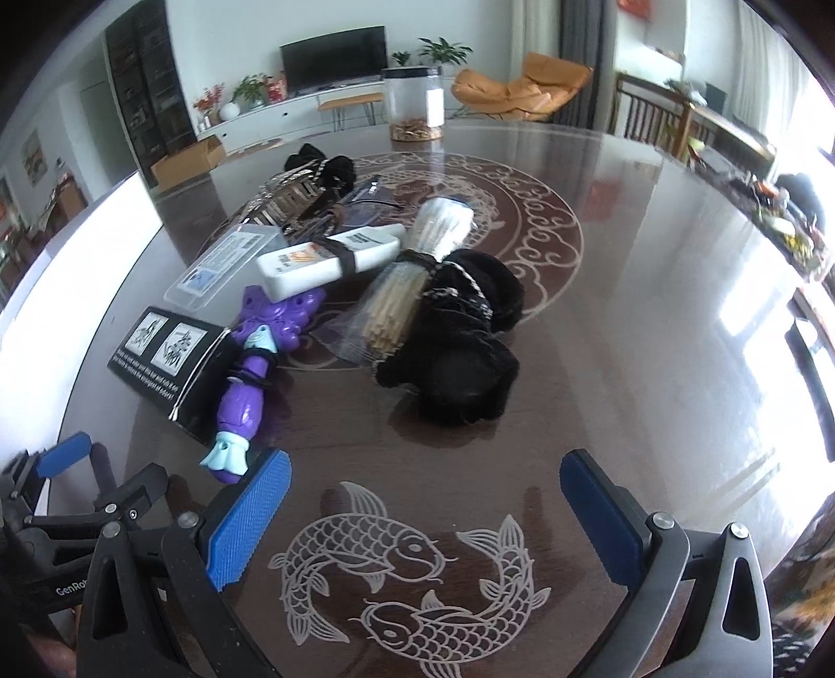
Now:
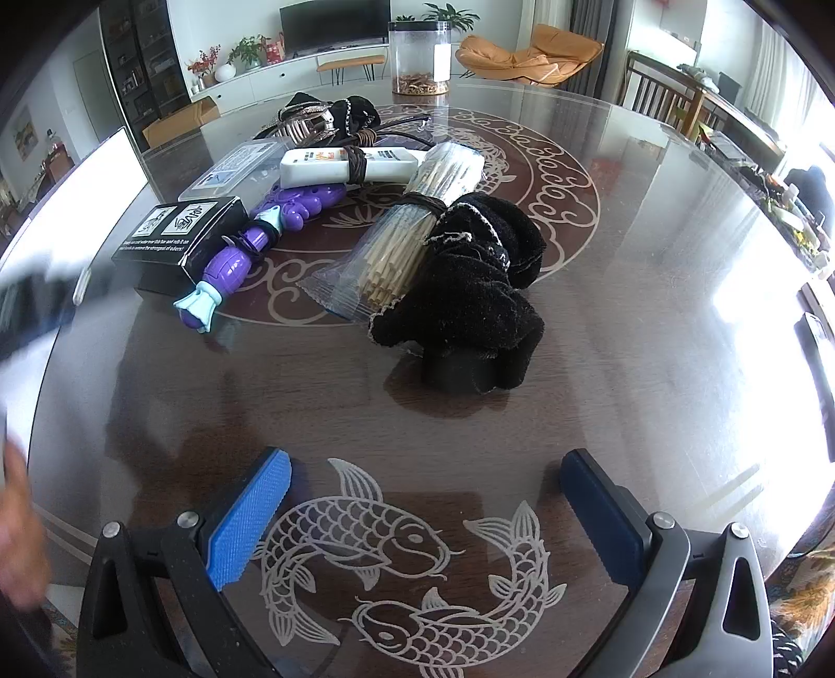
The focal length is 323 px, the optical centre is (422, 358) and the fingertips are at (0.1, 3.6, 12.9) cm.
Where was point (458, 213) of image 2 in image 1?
[445, 271]
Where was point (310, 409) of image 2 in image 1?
[326, 441]
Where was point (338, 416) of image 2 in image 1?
[351, 446]
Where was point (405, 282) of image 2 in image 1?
[403, 332]
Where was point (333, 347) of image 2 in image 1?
[344, 388]
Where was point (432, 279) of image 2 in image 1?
[423, 330]
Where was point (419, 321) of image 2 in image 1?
[413, 366]
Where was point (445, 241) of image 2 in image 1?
[434, 296]
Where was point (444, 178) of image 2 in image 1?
[435, 233]
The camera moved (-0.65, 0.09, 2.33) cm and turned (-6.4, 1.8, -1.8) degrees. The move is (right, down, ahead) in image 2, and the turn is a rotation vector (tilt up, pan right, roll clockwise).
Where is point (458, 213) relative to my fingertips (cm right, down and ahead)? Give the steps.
Match in image 1: (445, 271)
Lens distortion: too large to triangulate
Depth by eye ≈ 12.5 cm
Right of the camera ≈ 1.5 cm
Down from the camera ≈ -6.1 cm
From the fingertips = (right, down, depth) - fingertips = (1.5, -6.1, 12.5) - (0.1, 3.6, 12.9) = (1.4, -9.7, -0.4) cm
Would the fingertips close on that exact spot? no
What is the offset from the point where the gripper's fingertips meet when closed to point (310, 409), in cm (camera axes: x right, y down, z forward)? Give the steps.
Match in image 1: (326, 441)
Lens distortion: small
Without the rotation = (326, 441) rotated by (6.4, -1.8, 1.8) degrees = (315, 401)
Shift in y = 401 - 409 = -8 px, too small to triangulate
Depth by eye ≈ 12.5 cm
Right of the camera ≈ -4.5 cm
Down from the camera ≈ 2.1 cm
From the fingertips = (right, down, depth) - fingertips = (-4.5, 2.1, 12.5) - (0.1, 3.6, 12.9) = (-4.6, -1.5, -0.4) cm
Would the fingertips close on that exact spot? maybe
